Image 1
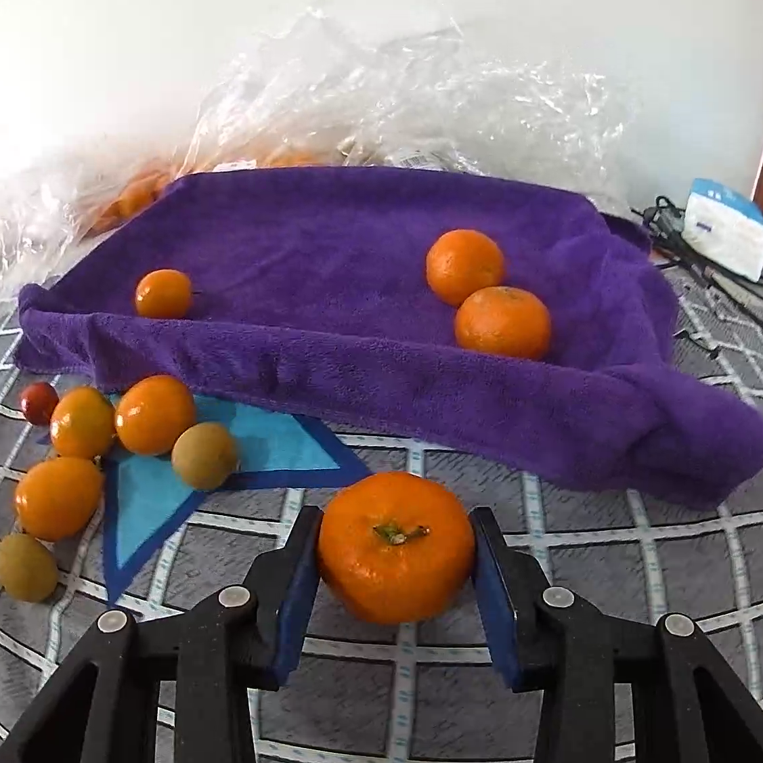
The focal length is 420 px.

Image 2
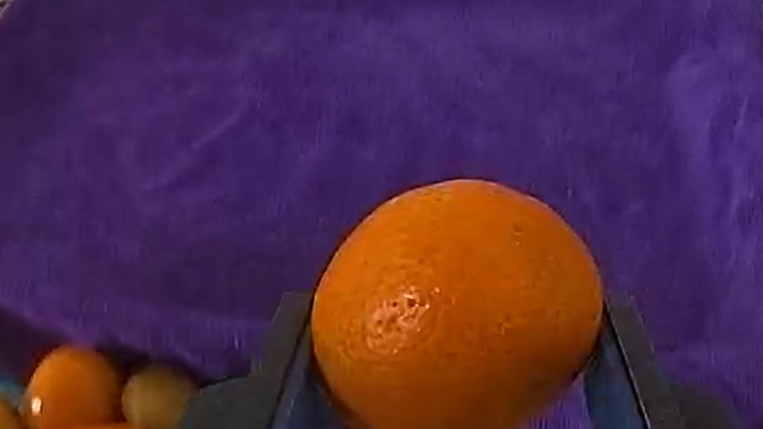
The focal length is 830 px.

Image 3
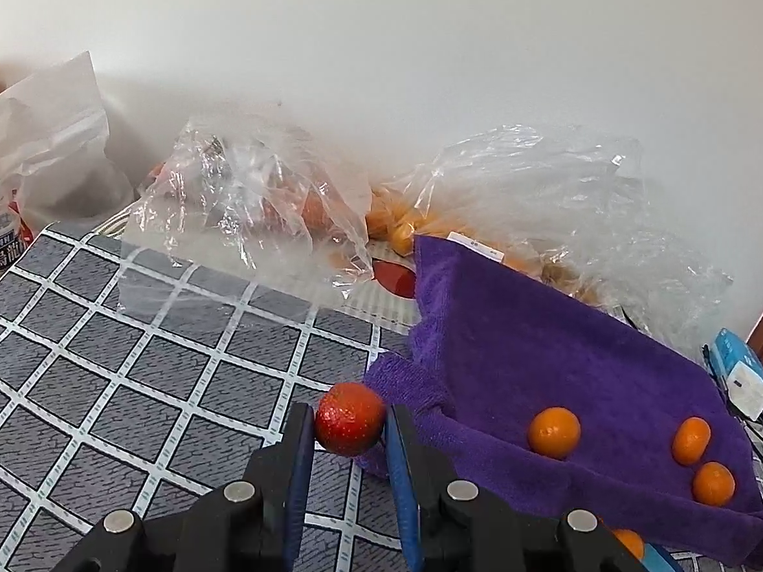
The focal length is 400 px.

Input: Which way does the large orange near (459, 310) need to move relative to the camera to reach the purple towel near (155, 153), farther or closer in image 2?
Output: farther
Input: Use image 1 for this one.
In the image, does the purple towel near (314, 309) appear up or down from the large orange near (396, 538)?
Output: up
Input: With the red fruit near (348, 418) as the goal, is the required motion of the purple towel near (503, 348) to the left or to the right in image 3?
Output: left
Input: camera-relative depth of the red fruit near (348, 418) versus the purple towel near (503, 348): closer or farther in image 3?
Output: closer
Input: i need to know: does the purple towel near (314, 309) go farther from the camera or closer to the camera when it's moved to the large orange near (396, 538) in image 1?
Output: closer
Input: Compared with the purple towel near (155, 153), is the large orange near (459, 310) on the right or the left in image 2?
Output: right
